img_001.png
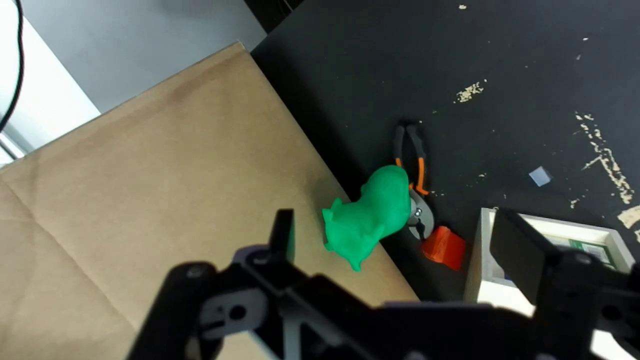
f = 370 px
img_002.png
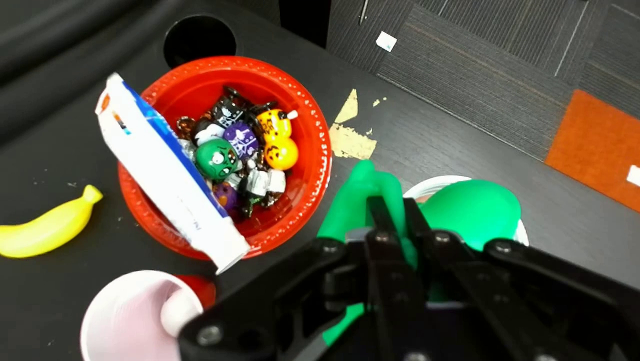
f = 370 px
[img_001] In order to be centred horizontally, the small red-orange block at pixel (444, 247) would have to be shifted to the left.
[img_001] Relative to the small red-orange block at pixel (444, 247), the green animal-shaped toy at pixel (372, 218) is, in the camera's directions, 0.103 m to the left, 0.044 m up and 0.056 m back.
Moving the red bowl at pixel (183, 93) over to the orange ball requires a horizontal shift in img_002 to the right.
